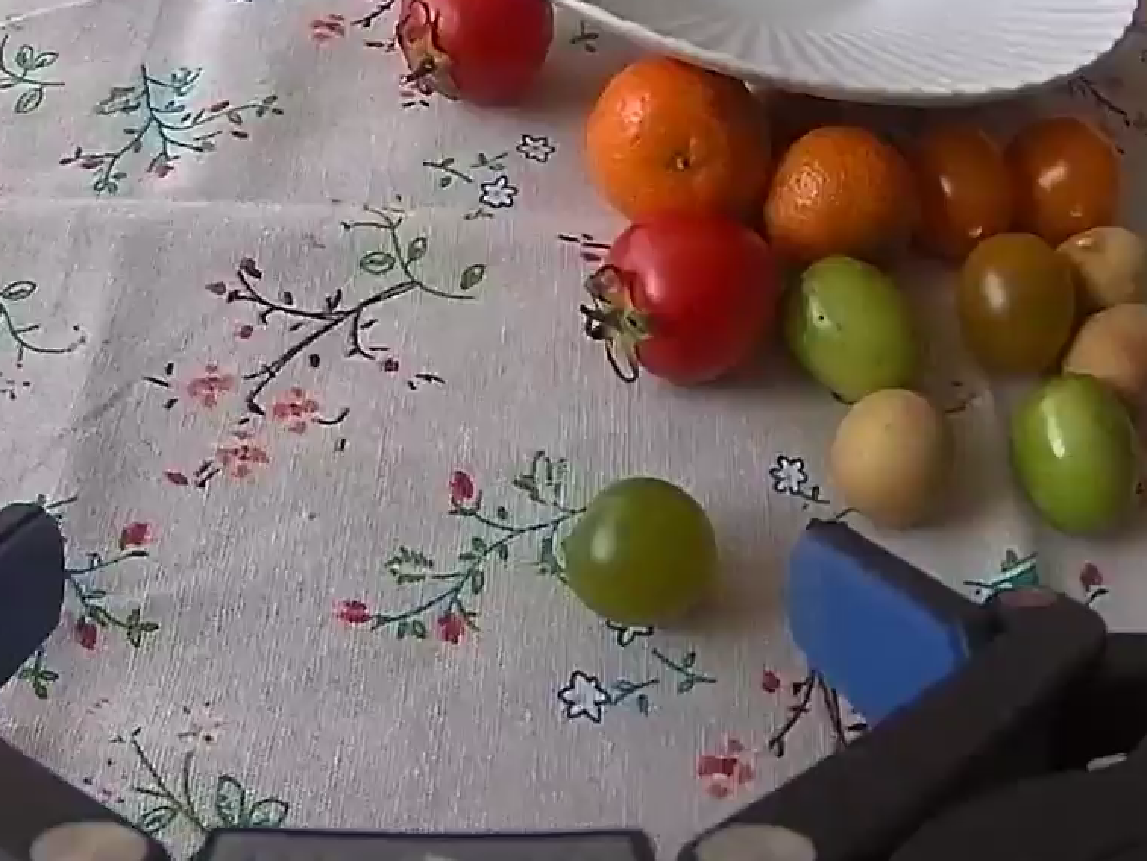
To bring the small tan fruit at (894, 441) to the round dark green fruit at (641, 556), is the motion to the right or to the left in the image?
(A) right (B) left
B
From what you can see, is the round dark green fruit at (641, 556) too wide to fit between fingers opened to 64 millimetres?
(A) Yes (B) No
B
